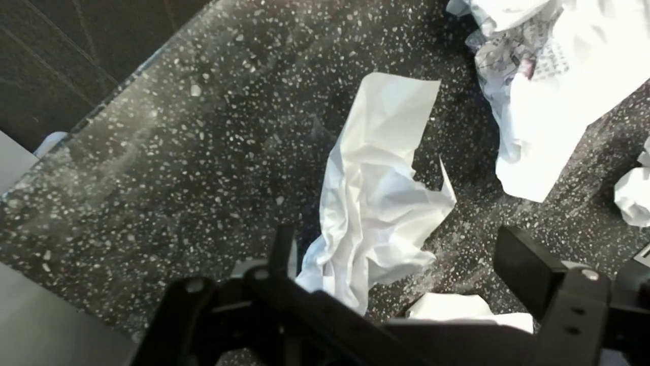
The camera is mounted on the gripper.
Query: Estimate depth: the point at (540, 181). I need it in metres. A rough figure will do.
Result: I'd say 0.20 m.
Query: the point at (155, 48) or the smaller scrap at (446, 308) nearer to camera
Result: The smaller scrap at (446, 308) sits closer.
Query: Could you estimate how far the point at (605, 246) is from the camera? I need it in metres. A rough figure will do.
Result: Depth: 0.29 m.
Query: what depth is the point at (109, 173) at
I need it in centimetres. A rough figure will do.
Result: Depth: 18 cm.
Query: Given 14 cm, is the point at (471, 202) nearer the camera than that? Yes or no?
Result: No
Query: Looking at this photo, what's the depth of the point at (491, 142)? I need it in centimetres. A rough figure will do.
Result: I'd estimate 24 cm.
